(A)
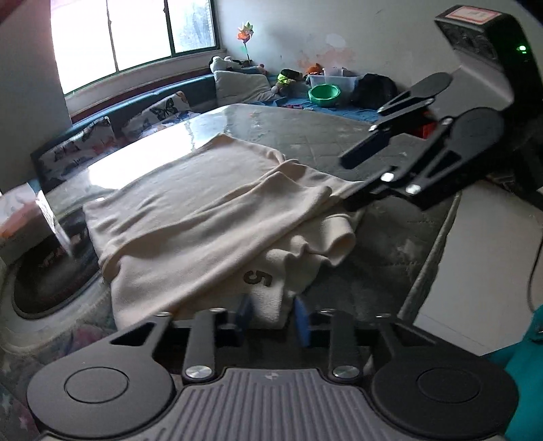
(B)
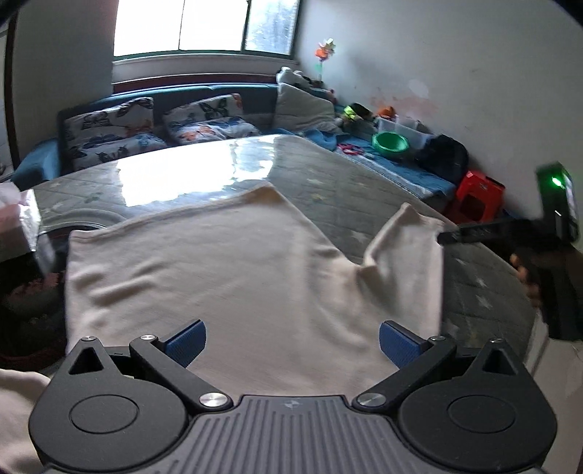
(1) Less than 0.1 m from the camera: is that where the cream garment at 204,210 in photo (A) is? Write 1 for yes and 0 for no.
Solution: 0
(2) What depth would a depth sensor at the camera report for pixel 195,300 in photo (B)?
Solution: 0.216 m
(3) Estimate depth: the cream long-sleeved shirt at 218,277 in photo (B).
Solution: 0.240 m
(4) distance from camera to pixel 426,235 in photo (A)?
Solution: 0.214 m
